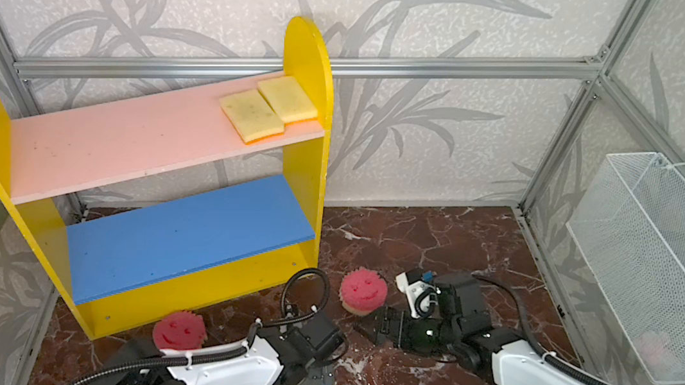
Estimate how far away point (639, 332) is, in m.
0.778
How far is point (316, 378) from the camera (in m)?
0.817
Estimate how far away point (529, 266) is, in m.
1.124
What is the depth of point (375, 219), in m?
1.218
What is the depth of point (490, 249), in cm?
115.2
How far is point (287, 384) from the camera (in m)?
0.661
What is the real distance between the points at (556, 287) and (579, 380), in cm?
69.3
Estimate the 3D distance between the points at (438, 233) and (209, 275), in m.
0.592
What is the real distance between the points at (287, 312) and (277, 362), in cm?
20.9
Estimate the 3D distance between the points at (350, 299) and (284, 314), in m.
0.239
